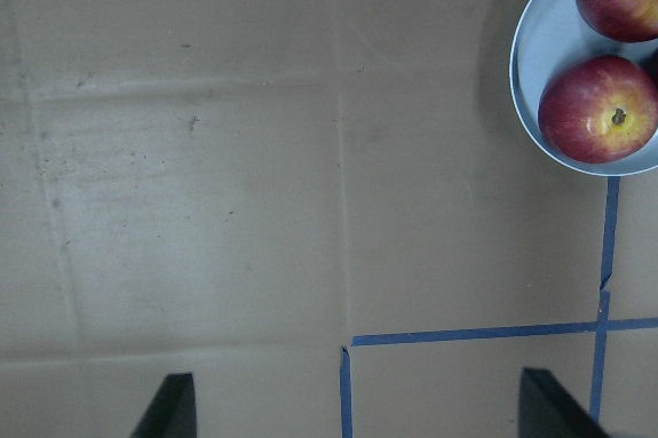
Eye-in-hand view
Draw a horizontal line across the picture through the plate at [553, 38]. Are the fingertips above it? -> No.
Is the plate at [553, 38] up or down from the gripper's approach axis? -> It's up in the gripper's frame.
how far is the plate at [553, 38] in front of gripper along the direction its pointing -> About 27.8 cm.
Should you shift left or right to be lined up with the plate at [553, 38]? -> Looks like right.
